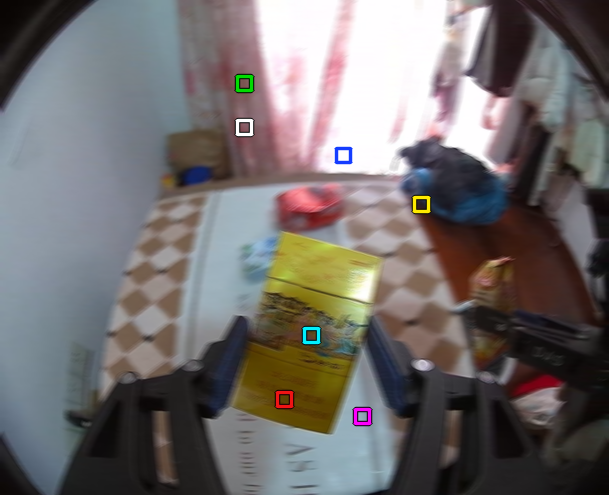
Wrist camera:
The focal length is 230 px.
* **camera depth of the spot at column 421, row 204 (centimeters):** 110.2
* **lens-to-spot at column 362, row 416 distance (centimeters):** 21.9
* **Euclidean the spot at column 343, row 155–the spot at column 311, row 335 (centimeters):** 106.7
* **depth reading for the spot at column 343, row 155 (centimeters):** 101.5
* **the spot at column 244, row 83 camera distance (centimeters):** 60.4
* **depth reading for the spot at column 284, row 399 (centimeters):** 9.2
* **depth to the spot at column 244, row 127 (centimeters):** 75.4
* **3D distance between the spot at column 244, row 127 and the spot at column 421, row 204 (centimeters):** 93.2
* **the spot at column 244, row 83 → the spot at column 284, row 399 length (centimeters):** 85.2
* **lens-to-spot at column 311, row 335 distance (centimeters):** 9.9
